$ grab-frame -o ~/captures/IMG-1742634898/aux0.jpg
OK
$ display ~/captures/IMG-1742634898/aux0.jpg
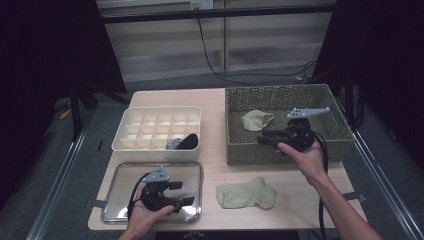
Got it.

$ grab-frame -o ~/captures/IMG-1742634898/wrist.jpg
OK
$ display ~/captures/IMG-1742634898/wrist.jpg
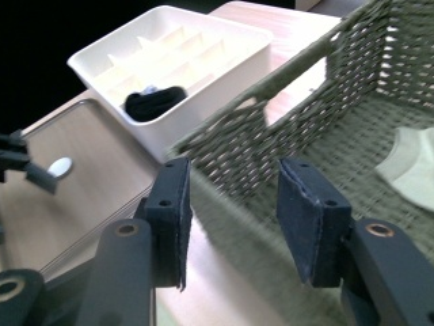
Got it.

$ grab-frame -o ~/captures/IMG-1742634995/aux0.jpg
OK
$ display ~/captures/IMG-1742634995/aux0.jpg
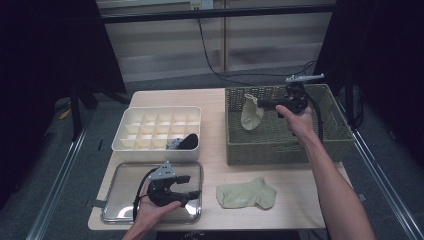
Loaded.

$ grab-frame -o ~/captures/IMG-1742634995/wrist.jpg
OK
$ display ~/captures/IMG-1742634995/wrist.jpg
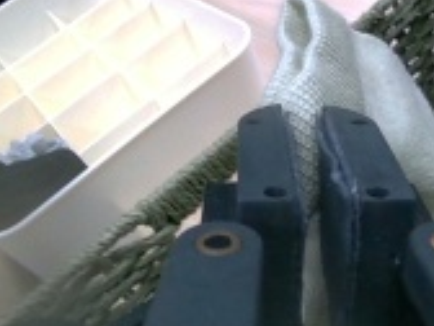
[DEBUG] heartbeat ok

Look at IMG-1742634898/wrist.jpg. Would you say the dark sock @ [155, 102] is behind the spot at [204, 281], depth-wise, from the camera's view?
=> Yes.
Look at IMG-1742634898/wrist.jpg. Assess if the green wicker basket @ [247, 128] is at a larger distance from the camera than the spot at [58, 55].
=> No.
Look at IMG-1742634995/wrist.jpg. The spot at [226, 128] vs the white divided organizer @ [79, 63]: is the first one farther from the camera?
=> No.
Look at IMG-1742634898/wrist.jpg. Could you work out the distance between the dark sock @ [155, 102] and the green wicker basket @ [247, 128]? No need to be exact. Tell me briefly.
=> About 12 centimeters, straight-line.
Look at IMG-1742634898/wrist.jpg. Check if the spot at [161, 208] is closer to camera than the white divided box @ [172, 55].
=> Yes.
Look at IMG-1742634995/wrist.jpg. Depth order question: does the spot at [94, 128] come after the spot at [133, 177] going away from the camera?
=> Yes.
